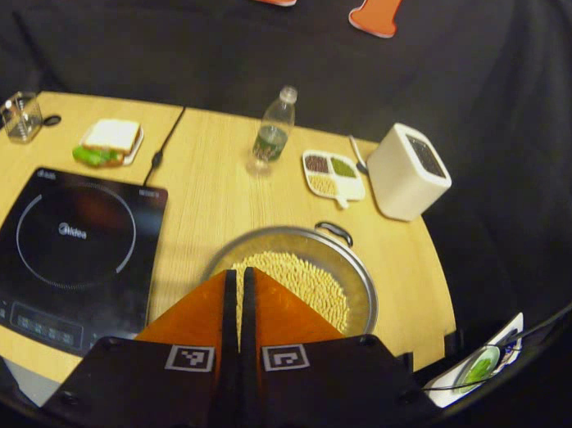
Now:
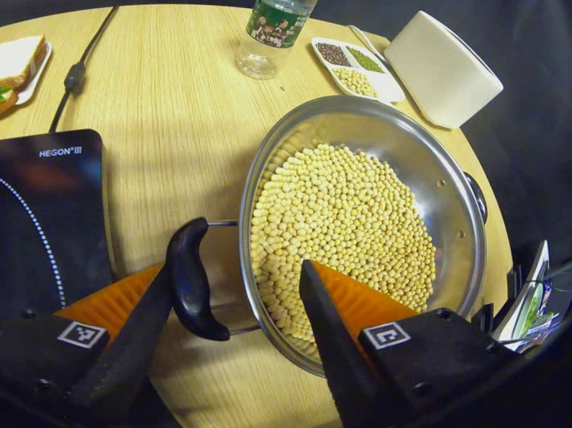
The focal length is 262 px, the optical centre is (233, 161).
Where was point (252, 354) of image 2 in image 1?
hidden
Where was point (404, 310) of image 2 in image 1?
on the gripper
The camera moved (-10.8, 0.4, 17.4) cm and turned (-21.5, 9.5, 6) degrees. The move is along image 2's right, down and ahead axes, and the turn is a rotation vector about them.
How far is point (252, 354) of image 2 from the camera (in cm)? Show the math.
Match in image 1: hidden, so can't triangulate
Depth by eye ≈ 13.2 cm
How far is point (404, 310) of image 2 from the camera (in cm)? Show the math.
Match in image 1: it moves with the camera, so can't triangulate
Depth by eye ≈ 7.5 cm
